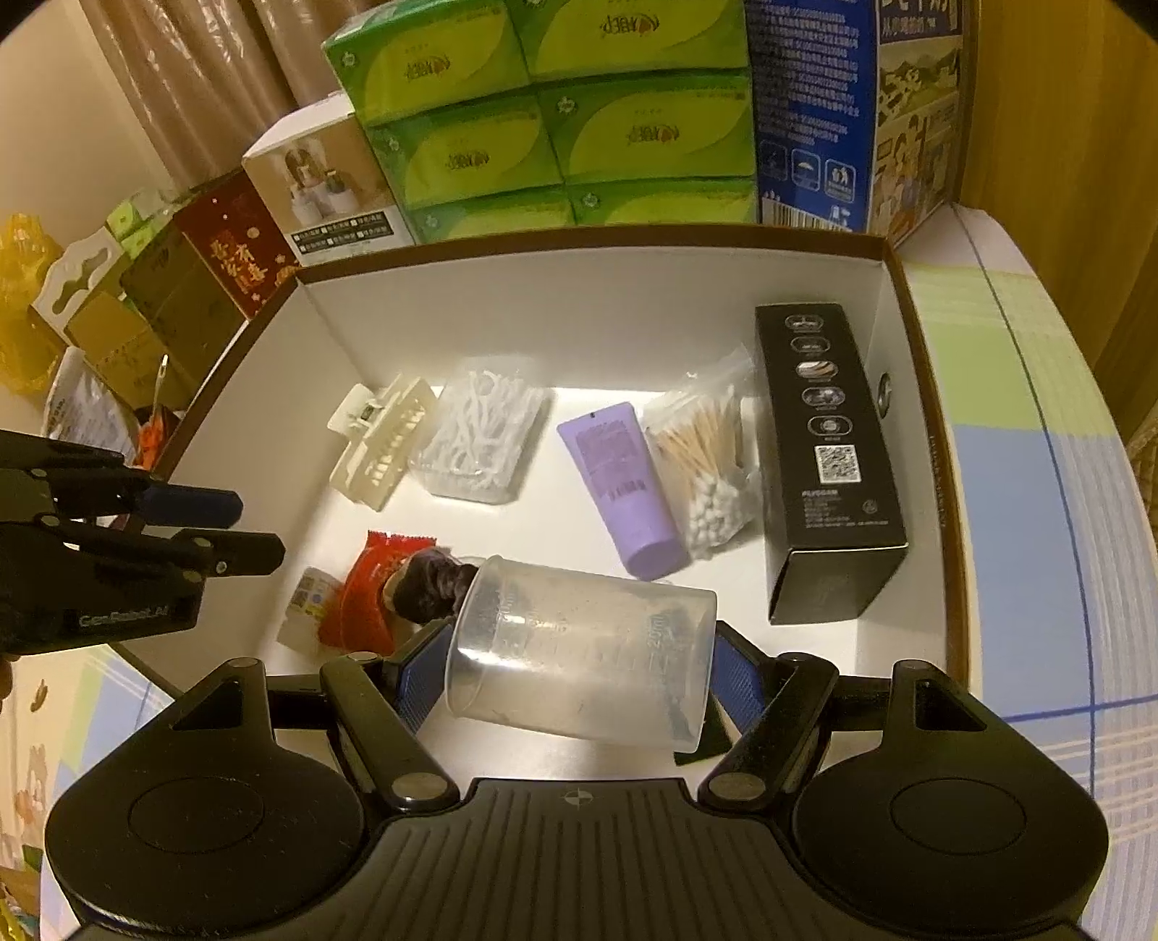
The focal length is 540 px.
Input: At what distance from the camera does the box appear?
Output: about 15.5 cm
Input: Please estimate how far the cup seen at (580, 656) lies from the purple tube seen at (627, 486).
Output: about 14.6 cm
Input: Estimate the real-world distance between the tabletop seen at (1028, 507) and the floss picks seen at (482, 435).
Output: about 32.1 cm
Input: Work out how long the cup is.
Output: about 6.2 cm
